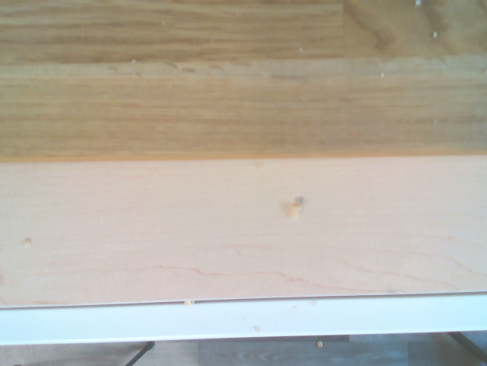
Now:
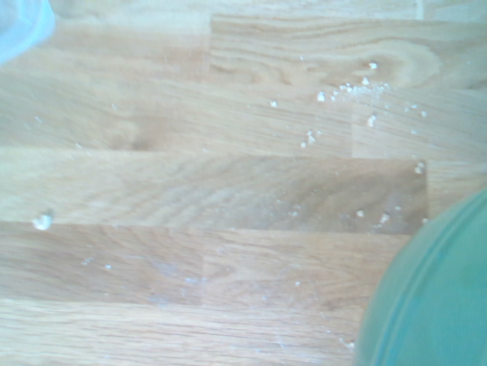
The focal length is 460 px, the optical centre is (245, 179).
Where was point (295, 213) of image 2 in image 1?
out of view
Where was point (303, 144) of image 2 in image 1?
out of view
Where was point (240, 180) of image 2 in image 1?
out of view
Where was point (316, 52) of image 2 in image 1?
out of view
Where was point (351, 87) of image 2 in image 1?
out of view
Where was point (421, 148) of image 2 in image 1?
out of view
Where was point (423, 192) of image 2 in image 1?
out of view
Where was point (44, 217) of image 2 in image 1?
out of view
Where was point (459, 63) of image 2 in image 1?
out of view
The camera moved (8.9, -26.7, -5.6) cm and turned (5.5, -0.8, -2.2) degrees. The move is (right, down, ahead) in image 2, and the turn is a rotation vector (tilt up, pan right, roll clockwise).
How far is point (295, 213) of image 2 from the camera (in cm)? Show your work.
In image 1: out of view, so can't triangulate
Depth ≈ 29.7 cm
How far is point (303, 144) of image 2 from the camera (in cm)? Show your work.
In image 1: out of view, so can't triangulate
Depth ≈ 30.3 cm
